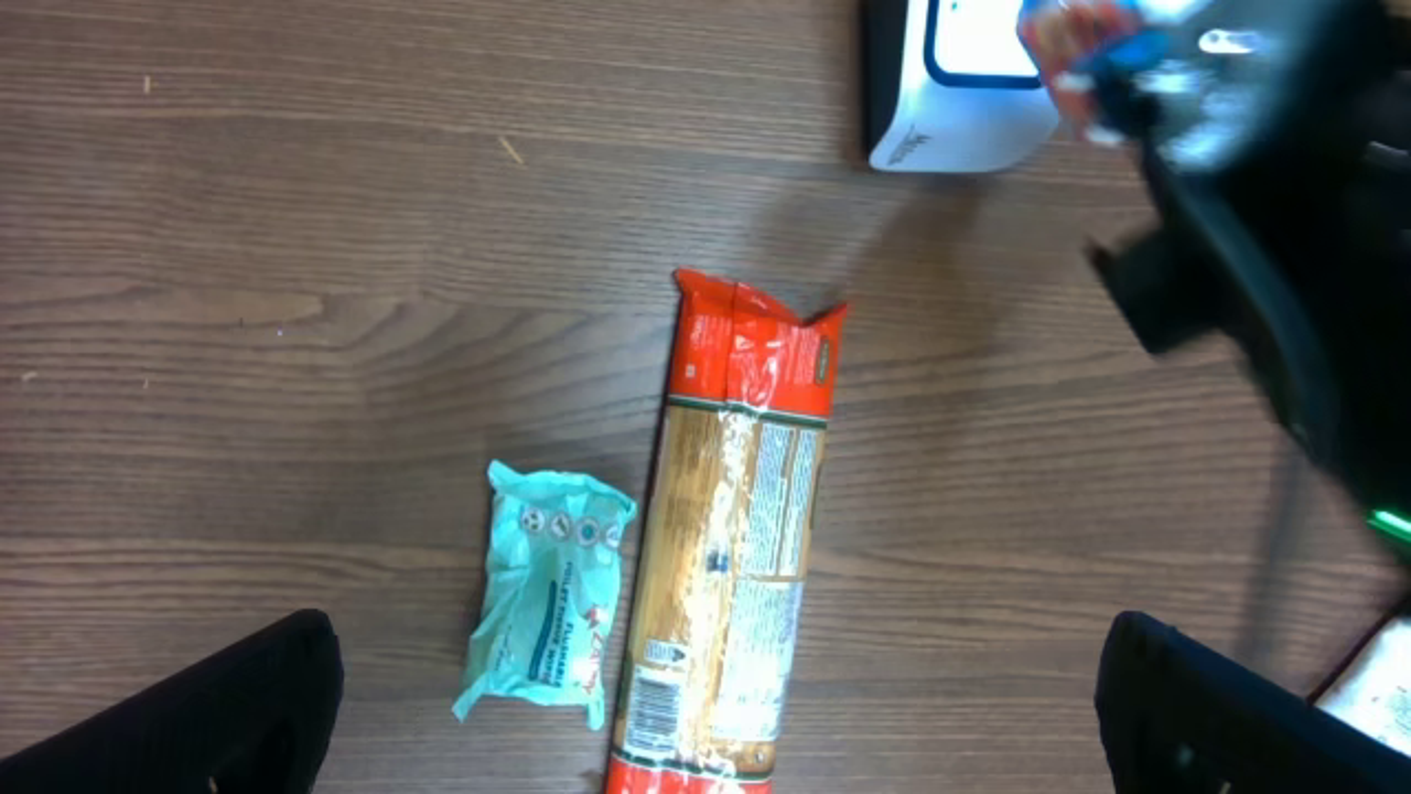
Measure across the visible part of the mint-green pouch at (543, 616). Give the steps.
True size: about 10.9 cm
Endpoints: (531, 699), (565, 472)
Size in pixels = sqrt((565 - 531)^2 + (699 - 472)^2) = 230 px
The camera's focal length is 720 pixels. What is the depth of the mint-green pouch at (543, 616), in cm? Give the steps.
Distance from the camera = focal length * true size / size in pixels = 720 * 10.9 / 230 = 34.1 cm
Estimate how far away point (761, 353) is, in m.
0.352
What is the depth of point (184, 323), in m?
0.347
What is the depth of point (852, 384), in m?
0.399
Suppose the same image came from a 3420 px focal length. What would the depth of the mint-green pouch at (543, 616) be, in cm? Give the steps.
Distance from the camera = focal length * true size / size in pixels = 3420 * 10.9 / 230 = 162.1 cm
